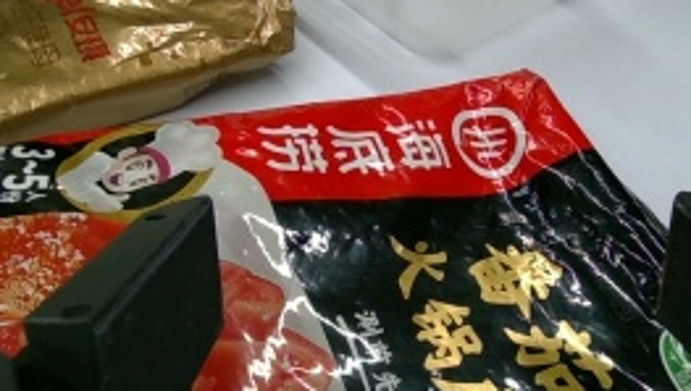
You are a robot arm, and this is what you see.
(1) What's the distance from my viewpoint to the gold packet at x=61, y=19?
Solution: Roughly 20.3 centimeters
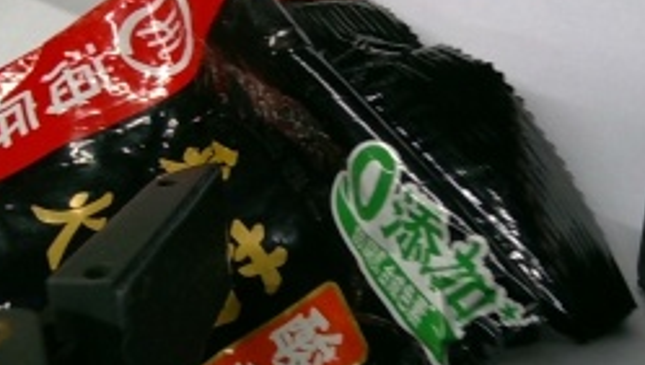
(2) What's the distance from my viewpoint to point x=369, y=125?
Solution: Roughly 10.0 centimeters
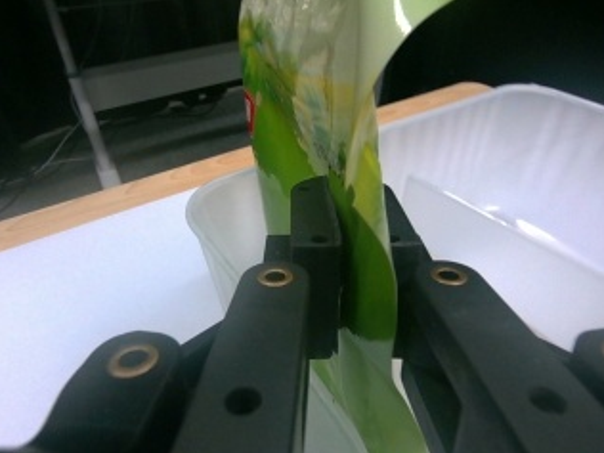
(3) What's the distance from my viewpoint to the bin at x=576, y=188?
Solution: Roughly 25.3 centimeters
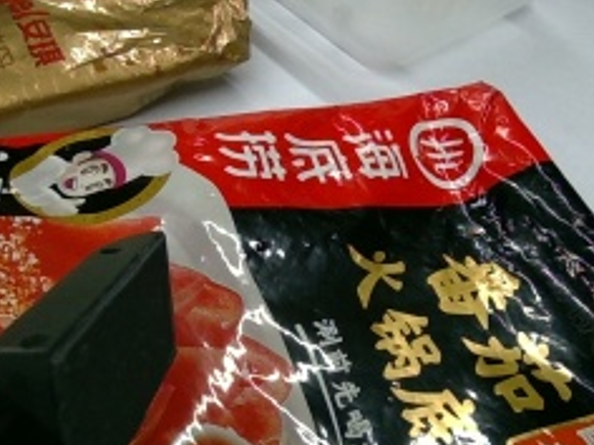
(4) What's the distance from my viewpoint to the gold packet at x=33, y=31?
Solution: Roughly 19.1 centimeters
